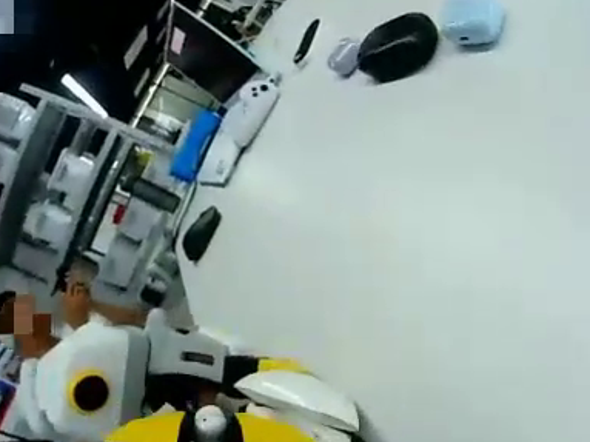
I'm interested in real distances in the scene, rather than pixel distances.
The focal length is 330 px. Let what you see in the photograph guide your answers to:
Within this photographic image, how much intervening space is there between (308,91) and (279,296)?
297mm

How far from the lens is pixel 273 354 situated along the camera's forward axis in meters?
0.23

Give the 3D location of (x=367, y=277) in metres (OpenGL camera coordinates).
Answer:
(0.044, -0.033, -0.191)

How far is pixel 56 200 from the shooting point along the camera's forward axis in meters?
1.86

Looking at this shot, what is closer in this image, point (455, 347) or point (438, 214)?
point (455, 347)

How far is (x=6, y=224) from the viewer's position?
1.66 meters

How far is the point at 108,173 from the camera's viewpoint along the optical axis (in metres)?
2.22

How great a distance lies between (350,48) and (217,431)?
0.36m

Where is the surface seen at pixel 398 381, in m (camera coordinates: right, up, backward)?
(0.053, -0.073, -0.137)

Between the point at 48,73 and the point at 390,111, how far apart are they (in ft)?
12.91

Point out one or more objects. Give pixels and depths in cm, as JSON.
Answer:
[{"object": "white controller", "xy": [251, 114], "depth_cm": 54.3}, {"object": "small white earbud", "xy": [211, 419], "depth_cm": 10.1}, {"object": "black case", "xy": [399, 43], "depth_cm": 22.4}]

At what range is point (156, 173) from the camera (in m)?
1.96

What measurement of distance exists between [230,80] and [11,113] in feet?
6.37

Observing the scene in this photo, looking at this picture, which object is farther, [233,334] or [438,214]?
[233,334]

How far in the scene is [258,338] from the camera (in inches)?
10.19

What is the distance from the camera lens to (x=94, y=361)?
14.7 centimetres

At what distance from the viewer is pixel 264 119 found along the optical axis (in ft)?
1.80

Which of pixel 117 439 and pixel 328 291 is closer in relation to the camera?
pixel 117 439
